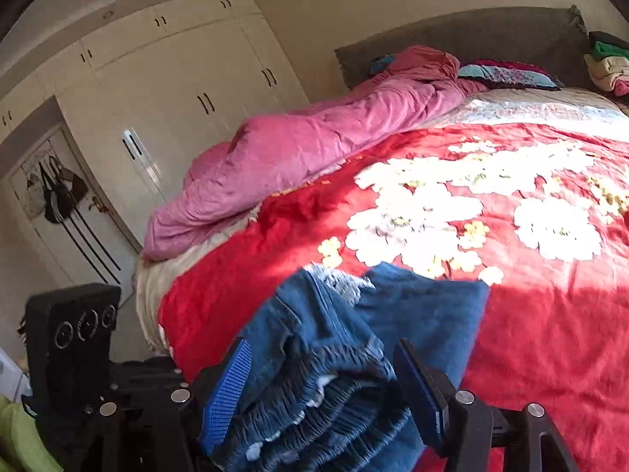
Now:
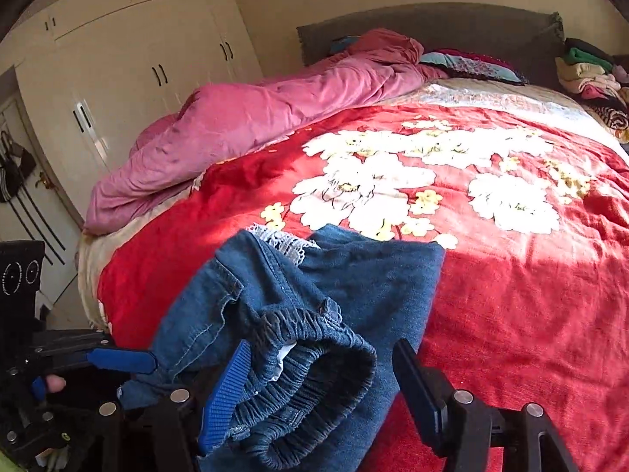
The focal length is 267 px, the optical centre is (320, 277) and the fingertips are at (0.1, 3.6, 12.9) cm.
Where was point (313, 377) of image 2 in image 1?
[360, 406]
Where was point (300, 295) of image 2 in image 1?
[350, 331]
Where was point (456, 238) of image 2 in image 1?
[502, 271]
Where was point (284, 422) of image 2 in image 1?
[330, 447]
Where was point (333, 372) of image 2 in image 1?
[377, 401]
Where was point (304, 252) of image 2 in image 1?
[360, 291]
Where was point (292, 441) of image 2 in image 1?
[337, 464]
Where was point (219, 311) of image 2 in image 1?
[280, 346]
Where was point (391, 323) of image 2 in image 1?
[437, 357]
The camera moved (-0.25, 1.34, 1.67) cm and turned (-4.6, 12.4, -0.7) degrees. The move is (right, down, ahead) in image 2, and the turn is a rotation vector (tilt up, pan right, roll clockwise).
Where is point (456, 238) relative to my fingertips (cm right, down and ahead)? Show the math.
Match in image 1: (502, 271)
Lens distortion: too large to triangulate
Depth by eye ≈ 20.8 cm
Right of the camera ≈ 11.7 cm
Down from the camera ≈ -3.4 cm
From the fingertips = (right, down, depth) - fingertips = (11.7, -3.4, 20.8) - (0.1, 3.6, 12.9) = (11.6, -7.0, 7.9) cm
Would closing now pinch that exact spot? no
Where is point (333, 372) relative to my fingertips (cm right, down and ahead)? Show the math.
Match in image 1: (377, 401)
Lens distortion: too large to triangulate
Depth by eye ≈ 13.3 cm
Right of the camera ≈ 0.6 cm
Down from the camera ≈ 5.0 cm
From the fingertips = (right, down, depth) - fingertips = (0.6, 5.0, 13.3) - (0.1, 3.6, 12.9) = (0.5, 1.4, 0.4) cm
Would closing now pinch that exact spot? maybe
